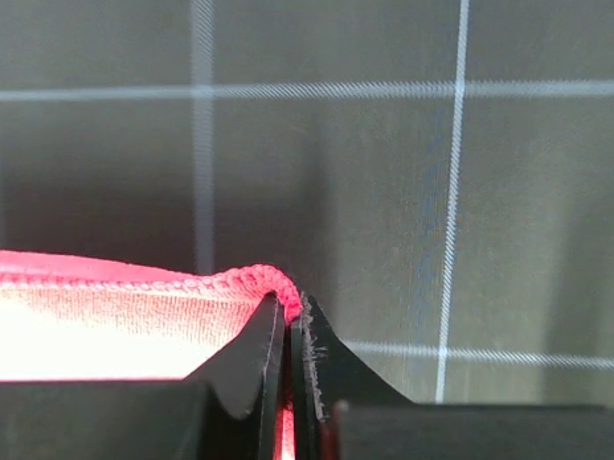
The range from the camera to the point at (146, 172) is 9 in.
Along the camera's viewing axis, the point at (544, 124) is 8 in out.
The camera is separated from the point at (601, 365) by 8 in.
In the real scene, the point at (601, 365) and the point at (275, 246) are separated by 6 in, point to point.
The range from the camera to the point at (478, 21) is 8 in.
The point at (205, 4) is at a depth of 8 in.
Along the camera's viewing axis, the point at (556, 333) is 8 in out.
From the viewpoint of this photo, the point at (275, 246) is 9 in away.
